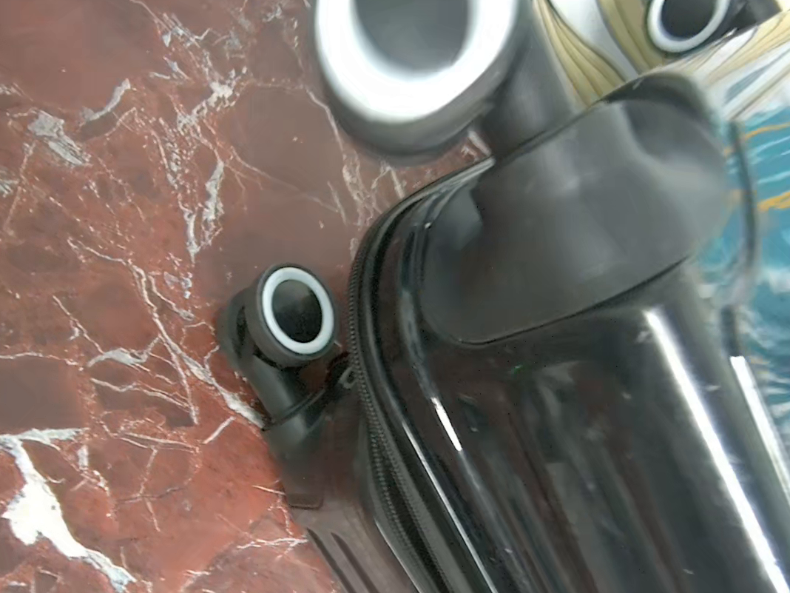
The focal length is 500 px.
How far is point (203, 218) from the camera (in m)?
0.305
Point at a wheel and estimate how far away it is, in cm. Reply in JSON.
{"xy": [291, 313], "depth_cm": 27.5}
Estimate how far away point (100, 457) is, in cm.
25.3
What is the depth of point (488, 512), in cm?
16.8
